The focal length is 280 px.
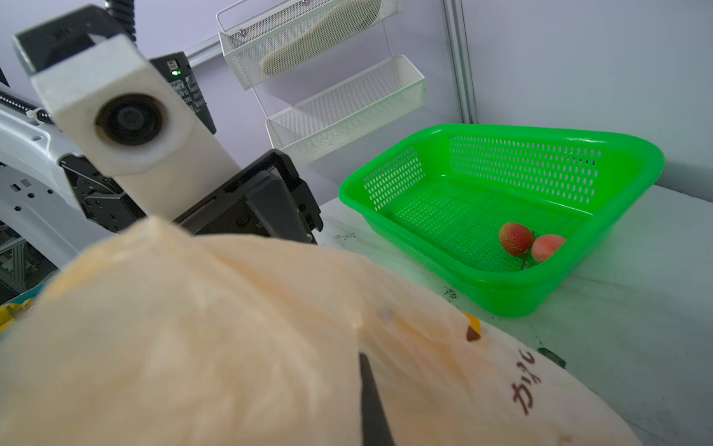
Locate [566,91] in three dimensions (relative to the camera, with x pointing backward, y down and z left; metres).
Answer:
(-0.473, -0.209, -0.353)

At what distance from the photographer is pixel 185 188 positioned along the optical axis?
0.122 meters

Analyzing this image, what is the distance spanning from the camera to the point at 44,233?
1.043 ft

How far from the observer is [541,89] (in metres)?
0.516

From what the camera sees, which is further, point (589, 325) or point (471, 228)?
point (471, 228)

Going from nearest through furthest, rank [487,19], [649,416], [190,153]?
[190,153]
[649,416]
[487,19]

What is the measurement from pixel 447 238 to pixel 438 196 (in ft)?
0.377

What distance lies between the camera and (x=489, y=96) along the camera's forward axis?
655mm

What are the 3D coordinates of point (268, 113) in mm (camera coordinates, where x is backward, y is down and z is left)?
(-621, -235, 203)

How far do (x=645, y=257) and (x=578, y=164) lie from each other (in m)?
0.122

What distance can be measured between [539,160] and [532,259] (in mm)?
147

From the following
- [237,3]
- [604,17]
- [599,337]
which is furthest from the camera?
[237,3]

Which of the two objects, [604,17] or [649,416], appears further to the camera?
[604,17]

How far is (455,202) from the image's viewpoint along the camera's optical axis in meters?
0.509

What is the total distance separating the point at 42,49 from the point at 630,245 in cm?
49.1

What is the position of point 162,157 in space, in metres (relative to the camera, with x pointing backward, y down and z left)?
(-0.100, -0.023, 0.073)

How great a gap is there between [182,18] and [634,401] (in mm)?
809

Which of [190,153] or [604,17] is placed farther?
[604,17]

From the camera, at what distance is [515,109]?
59.6cm

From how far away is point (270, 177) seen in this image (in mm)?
137

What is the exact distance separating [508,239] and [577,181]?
126 millimetres

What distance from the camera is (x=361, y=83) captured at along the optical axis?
2.042 ft

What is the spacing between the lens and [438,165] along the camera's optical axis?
0.579 meters
